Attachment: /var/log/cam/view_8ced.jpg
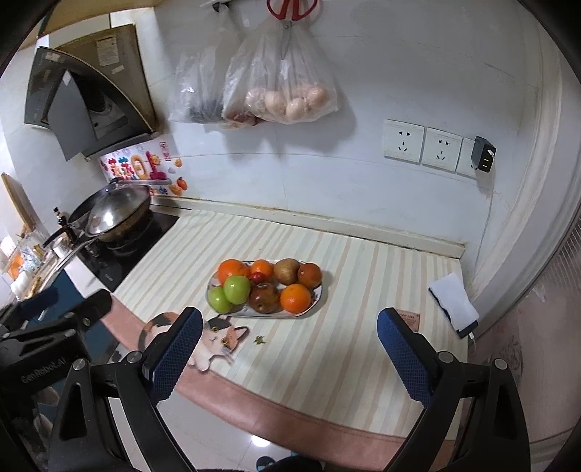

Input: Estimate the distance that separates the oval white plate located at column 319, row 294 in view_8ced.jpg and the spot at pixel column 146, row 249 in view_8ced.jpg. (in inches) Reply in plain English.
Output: Straight-line distance, the oval white plate located at column 319, row 294 in view_8ced.jpg to the spot at pixel column 146, row 249 in view_8ced.jpg: 24.8 in.
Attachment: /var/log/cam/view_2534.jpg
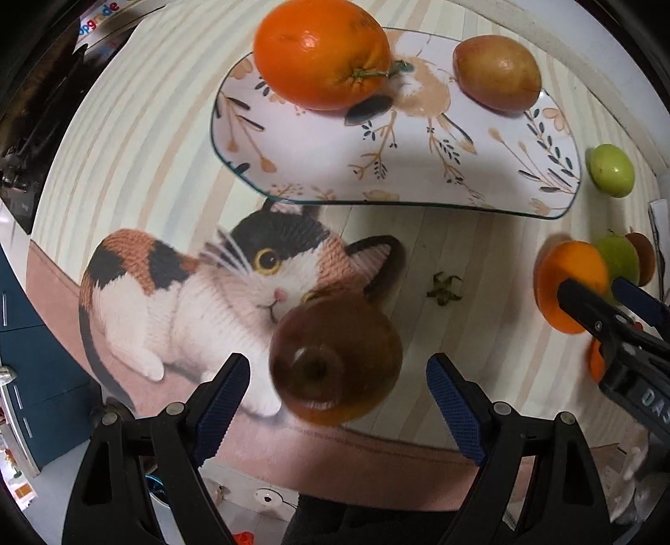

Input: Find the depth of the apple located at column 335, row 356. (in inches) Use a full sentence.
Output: The apple located at column 335, row 356 appears at a camera distance of 3.8 in.
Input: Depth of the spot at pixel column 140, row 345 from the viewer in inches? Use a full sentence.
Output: Seen from the camera, the spot at pixel column 140, row 345 lies at a depth of 6.1 in.
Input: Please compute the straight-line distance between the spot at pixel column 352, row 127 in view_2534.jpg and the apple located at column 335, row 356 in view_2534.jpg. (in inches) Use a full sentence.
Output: The direct distance between the spot at pixel column 352, row 127 in view_2534.jpg and the apple located at column 335, row 356 in view_2534.jpg works out to 5.4 in.
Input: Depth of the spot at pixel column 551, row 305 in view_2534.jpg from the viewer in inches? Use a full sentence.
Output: The estimated depth of the spot at pixel column 551, row 305 in view_2534.jpg from the camera is 4.8 in.
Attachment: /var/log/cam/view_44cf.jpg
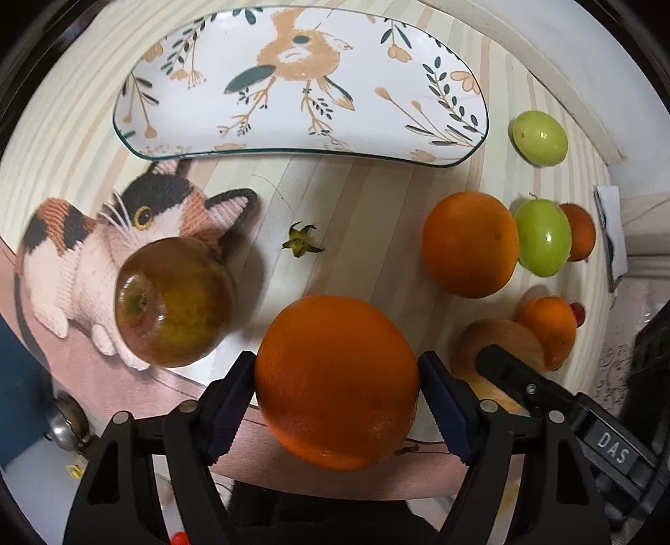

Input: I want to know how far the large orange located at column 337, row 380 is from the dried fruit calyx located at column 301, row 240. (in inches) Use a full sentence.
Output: Going straight from the large orange located at column 337, row 380 to the dried fruit calyx located at column 301, row 240 covers 3.5 in.
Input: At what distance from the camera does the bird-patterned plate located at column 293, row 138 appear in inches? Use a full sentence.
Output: Measured from the camera, the bird-patterned plate located at column 293, row 138 is 5.1 in away.
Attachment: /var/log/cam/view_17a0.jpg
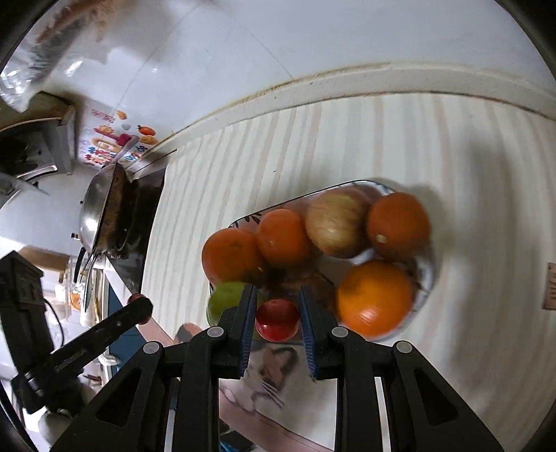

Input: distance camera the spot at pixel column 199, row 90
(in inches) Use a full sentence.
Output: The range from the camera to the spot at pixel column 199, row 90 is 12.1 in.
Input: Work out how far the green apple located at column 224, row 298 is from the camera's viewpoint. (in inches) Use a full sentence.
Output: The distance from the camera to the green apple located at column 224, row 298 is 7.0 in.
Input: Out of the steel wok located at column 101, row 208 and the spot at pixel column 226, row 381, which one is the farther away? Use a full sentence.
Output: Comparing how far the steel wok located at column 101, row 208 and the spot at pixel column 226, row 381 are from the camera, the farther is the steel wok located at column 101, row 208.
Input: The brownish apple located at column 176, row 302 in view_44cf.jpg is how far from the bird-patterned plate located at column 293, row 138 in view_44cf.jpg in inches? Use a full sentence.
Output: Going straight from the bird-patterned plate located at column 293, row 138 in view_44cf.jpg to the brownish apple located at column 176, row 302 in view_44cf.jpg covers 4.2 in.
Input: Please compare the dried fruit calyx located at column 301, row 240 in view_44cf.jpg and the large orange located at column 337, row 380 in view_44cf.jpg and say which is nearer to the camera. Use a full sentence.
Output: Of the dried fruit calyx located at column 301, row 240 in view_44cf.jpg and the large orange located at column 337, row 380 in view_44cf.jpg, the one in front from the camera's view is the large orange.
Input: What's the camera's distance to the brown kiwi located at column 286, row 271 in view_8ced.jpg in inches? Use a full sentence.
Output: The camera is separated from the brown kiwi located at column 286, row 271 in view_8ced.jpg by 19.4 in.
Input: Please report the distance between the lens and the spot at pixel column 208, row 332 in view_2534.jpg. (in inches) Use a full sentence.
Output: The distance from the camera to the spot at pixel column 208, row 332 in view_2534.jpg is 6.0 in.
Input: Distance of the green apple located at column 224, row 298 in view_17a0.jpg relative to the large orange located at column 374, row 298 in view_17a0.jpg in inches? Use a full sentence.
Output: In the real scene, the large orange located at column 374, row 298 in view_17a0.jpg and the green apple located at column 224, row 298 in view_17a0.jpg are separated by 4.8 in, point to point.
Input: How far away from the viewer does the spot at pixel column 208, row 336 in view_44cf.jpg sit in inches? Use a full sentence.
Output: The spot at pixel column 208, row 336 in view_44cf.jpg appears at a camera distance of 4.0 in.
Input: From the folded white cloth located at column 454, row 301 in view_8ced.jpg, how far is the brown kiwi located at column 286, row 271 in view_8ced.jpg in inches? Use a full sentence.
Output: The distance of the folded white cloth located at column 454, row 301 in view_8ced.jpg from the brown kiwi located at column 286, row 271 in view_8ced.jpg is about 16.2 in.
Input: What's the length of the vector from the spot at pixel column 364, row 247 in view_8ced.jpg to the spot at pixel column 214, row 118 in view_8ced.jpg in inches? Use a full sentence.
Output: A straight line from the spot at pixel column 364, row 247 in view_8ced.jpg to the spot at pixel column 214, row 118 in view_8ced.jpg would be 19.9 in long.
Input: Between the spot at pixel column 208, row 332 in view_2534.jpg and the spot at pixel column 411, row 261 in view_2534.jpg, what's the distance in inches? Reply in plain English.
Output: Straight-line distance, the spot at pixel column 208, row 332 in view_2534.jpg to the spot at pixel column 411, row 261 in view_2534.jpg: 5.4 in.
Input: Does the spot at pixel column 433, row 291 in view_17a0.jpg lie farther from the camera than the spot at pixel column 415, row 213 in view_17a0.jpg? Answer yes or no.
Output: yes
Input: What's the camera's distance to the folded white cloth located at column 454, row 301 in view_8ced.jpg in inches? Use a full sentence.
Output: Looking through the camera, the folded white cloth located at column 454, row 301 in view_8ced.jpg is about 16.3 in away.
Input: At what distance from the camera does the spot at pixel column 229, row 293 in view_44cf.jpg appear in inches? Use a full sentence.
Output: The spot at pixel column 229, row 293 in view_44cf.jpg lies at roughly 4.6 in from the camera.
